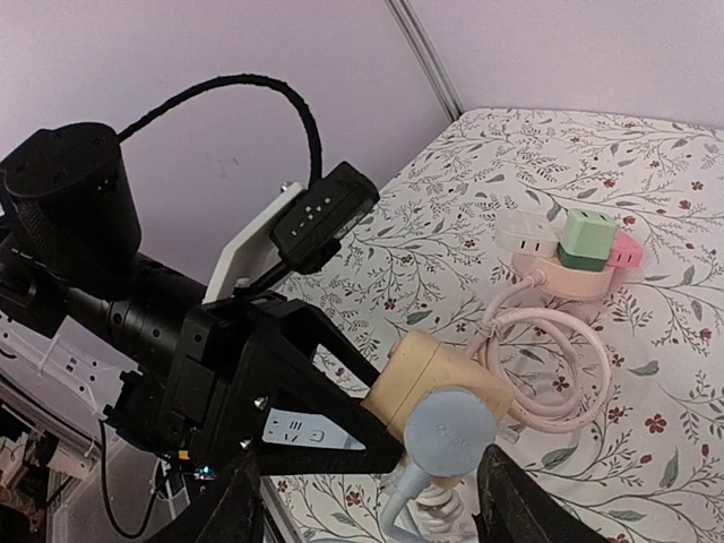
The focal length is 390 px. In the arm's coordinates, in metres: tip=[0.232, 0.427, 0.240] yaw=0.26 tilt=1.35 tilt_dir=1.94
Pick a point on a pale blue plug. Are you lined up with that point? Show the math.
Pale blue plug: at (447, 430)
Where the gripper would land if lowered straight down: below the image
Gap right in the image ≈ 0.013 m
Gap up in the image ≈ 0.028 m
Image right, in the arm's axes = (cos(yaw), sin(yaw)) = (cos(0.26), sin(0.26)) = (0.966, 0.257)
Image up, in the arm's axes = (-sin(yaw), cos(yaw)) = (-0.257, 0.966)
Move = gap right × image right + gap up × image up = 0.013 × (0.966, 0.257) + 0.028 × (-0.257, 0.966) = (0.005, 0.030) m
New position = tip + move = (0.232, 0.427) + (0.005, 0.030) = (0.237, 0.457) m
Length of the move = √(0.005² + 0.030²) = 0.030 m
Lined up (within 0.02 m)? 0.030 ≥ 0.02, so no
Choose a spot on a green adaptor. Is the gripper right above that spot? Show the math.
Green adaptor: at (588, 235)
Where the gripper would land if lowered straight down: below the image
Gap right in the image ≈ 0.139 m
Gap up in the image ≈ 0.192 m
Image right, in the arm's axes = (cos(yaw), sin(yaw)) = (cos(0.26), sin(0.26)) = (0.966, 0.257)
Image up, in the arm's axes = (-sin(yaw), cos(yaw)) = (-0.257, 0.966)
Move = gap right × image right + gap up × image up = 0.139 × (0.966, 0.257) + 0.192 × (-0.257, 0.966) = (0.085, 0.221) m
New position = tip + move = (0.232, 0.427) + (0.085, 0.221) = (0.317, 0.648) m
Length of the move = √(0.085² + 0.221²) = 0.237 m
Lined up (within 0.02 m)? 0.237 ≥ 0.02, so no
